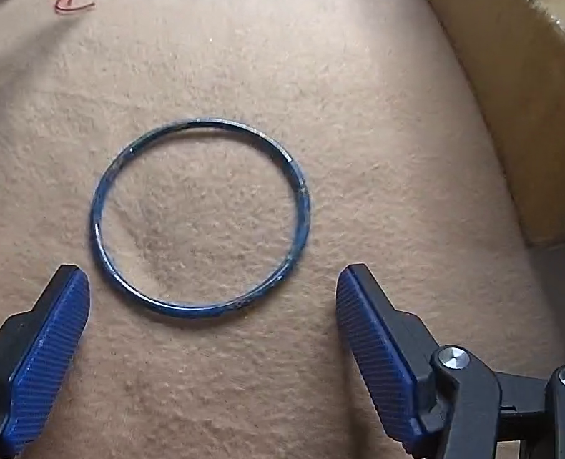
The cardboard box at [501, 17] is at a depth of 12.3 centimeters.
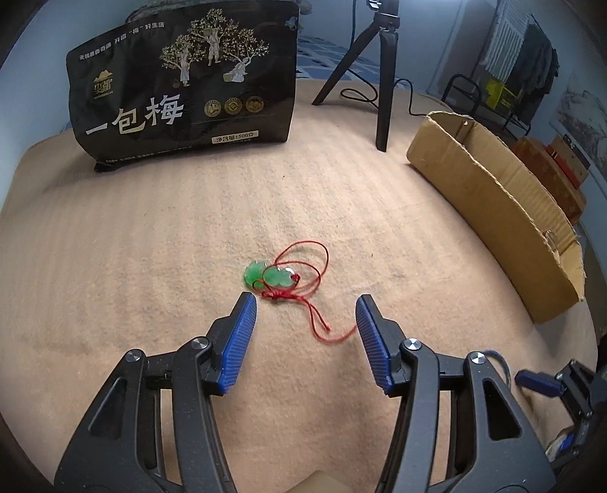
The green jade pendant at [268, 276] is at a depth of 14.2 centimeters.
